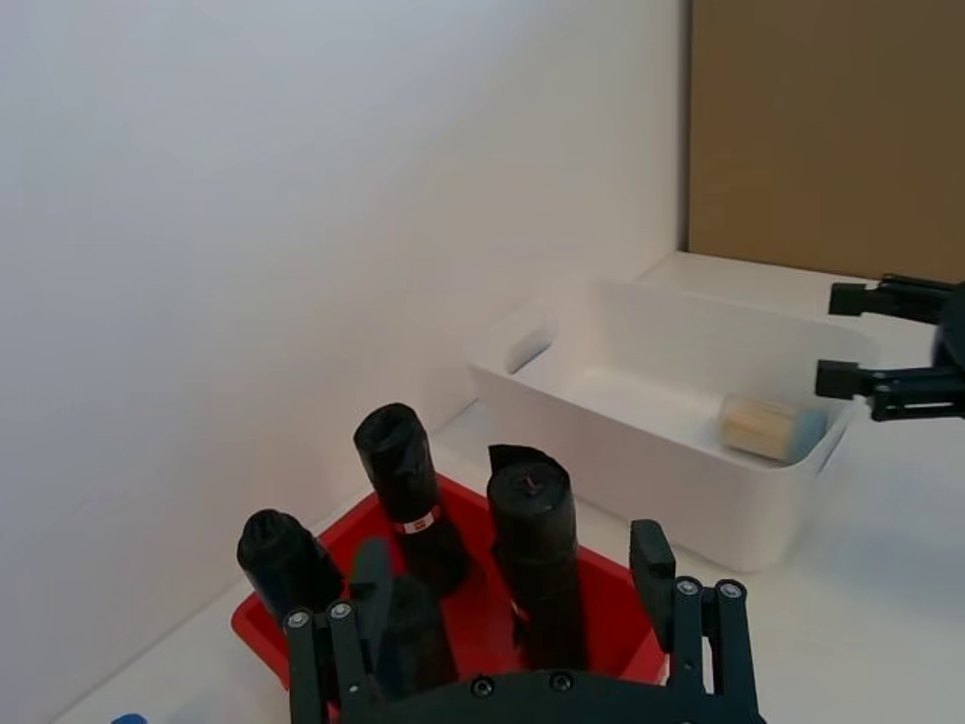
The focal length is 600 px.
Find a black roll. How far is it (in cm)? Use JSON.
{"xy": [389, 438], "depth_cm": 37.4}
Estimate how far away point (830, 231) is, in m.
0.761
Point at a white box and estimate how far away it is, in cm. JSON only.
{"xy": [611, 376], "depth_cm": 65.5}
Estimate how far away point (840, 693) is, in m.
0.354
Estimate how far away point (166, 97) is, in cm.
37.9
